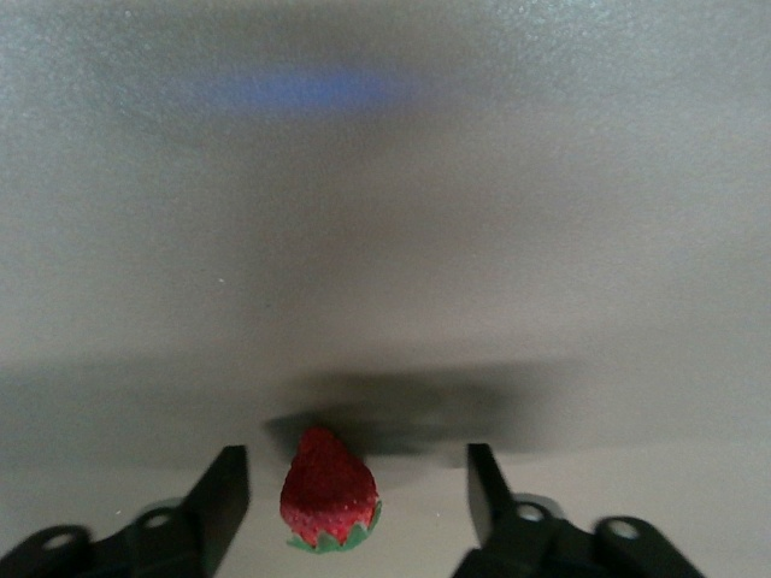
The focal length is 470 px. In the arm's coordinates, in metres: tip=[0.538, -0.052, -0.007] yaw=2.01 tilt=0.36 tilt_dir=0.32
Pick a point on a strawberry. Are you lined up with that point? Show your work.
Strawberry: pixel (330, 506)
Where the gripper would land: (357, 460)
Error right in the picture ≈ -0.005 m
Error up in the picture ≈ 0.006 m, ignoring height (the point only appears below the landing spot because of the viewpoint)
Picture right, in the arm's axes = (cos(yaw), sin(yaw)) = (cos(2.01), sin(2.01)) = (-0.425, 0.905)
Picture up, in the arm's axes = (-sin(yaw), cos(yaw)) = (-0.905, -0.425)
Move = error right × picture right + error up × picture up = -0.005 × (-0.425, 0.905) + 0.006 × (-0.905, -0.425) = (-0.003, -0.007) m
New position = tip + move = (0.538, -0.052) + (-0.003, -0.007) = (0.535, -0.059) m
Distance to move = √((-0.003)² + (-0.007)²) = 0.008 m
Lined up (within 0.02 m)? 0.008 < 0.02, so yes
